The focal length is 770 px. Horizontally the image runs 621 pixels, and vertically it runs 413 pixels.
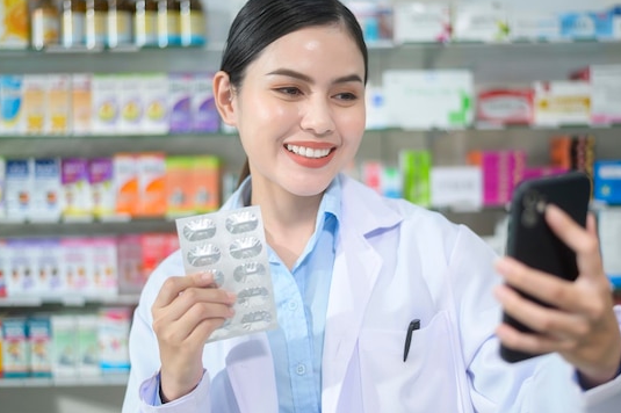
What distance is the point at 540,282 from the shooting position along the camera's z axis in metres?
0.75

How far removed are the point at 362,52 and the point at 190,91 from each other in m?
2.35

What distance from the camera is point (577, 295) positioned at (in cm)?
76

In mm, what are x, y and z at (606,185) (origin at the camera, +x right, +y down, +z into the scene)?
(1449, -105, 3718)

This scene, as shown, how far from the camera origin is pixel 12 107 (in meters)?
3.80

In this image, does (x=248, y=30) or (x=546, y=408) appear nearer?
(x=546, y=408)

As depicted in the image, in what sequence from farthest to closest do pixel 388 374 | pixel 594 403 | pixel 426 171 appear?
1. pixel 426 171
2. pixel 388 374
3. pixel 594 403

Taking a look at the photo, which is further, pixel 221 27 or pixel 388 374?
pixel 221 27

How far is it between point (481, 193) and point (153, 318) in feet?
8.63

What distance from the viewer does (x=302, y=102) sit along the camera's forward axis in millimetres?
1429

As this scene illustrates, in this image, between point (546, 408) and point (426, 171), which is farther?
point (426, 171)

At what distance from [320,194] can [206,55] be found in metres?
2.63

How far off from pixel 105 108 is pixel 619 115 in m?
2.52

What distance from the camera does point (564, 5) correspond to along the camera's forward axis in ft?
13.4

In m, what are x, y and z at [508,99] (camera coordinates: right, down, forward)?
(0.97, -0.53, 3.74)

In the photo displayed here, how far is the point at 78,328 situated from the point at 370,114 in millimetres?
1788

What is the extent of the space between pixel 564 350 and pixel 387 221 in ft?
2.59

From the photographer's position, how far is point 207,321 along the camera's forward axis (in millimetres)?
1288

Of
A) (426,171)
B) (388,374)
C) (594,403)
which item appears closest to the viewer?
(594,403)

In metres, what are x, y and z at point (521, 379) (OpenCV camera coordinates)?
(0.35, 0.29, 1.25)

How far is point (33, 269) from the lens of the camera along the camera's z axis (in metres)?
3.79

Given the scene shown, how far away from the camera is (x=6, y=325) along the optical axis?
380 cm

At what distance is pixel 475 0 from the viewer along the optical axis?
4.06 metres
